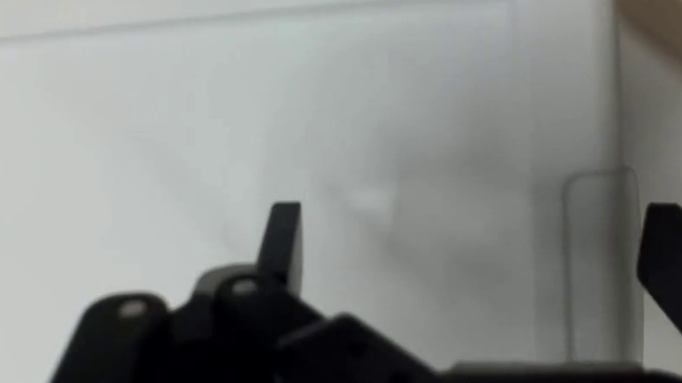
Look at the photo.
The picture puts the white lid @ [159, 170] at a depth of 193 mm.
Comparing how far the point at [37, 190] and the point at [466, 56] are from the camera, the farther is the point at [37, 190].
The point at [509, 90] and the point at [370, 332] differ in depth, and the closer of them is the point at [370, 332].
